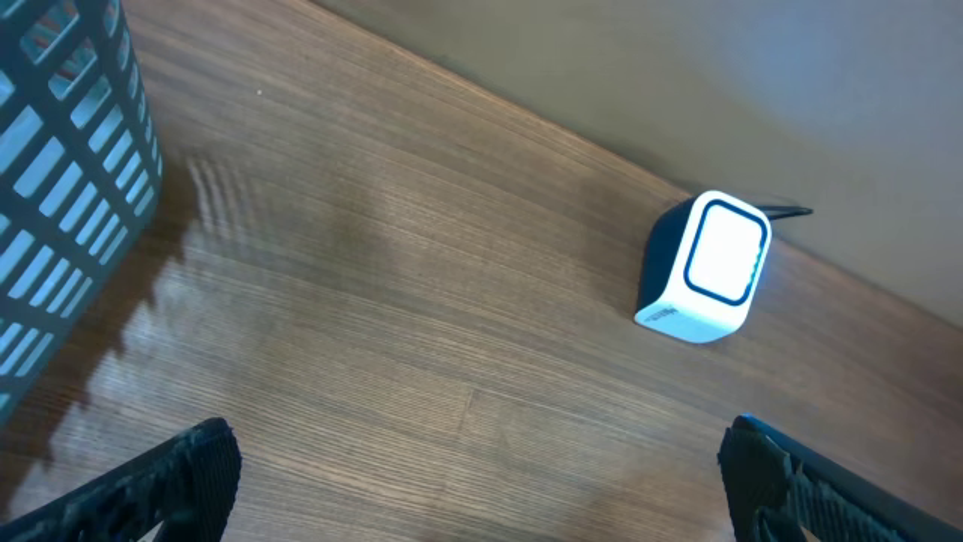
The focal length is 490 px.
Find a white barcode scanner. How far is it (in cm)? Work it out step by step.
Position in the image: (707, 249)
Edges: (679, 337), (724, 195)
Size in the image = sqrt((724 - 679)^2 + (337 - 195)^2) = 149 px
True size: about 13.8 cm
Distance = focal length * true size / size in the image = 490 * 13.8 / 149 = 45.4 cm
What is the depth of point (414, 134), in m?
0.448
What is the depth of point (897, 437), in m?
0.544
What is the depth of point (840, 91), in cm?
38.6
